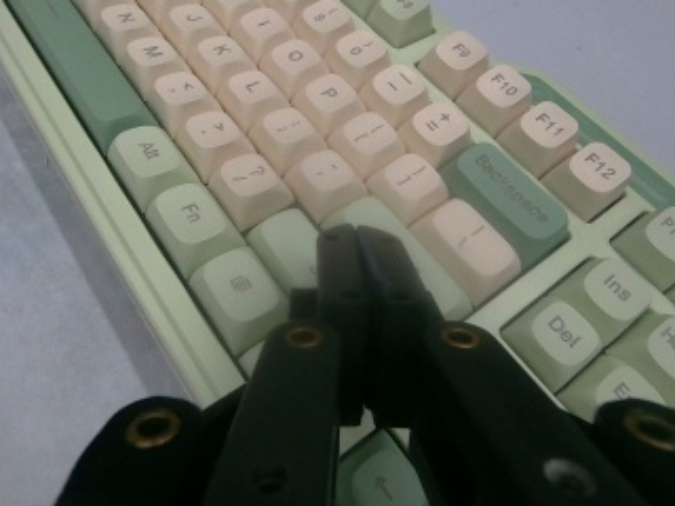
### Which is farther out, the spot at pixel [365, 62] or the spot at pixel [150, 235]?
the spot at pixel [365, 62]

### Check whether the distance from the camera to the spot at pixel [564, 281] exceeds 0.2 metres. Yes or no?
no

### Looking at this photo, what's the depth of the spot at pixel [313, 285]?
0.093 metres

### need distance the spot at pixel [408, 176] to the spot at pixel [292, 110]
0.039 metres

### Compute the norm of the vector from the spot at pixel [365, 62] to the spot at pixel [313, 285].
0.086 metres

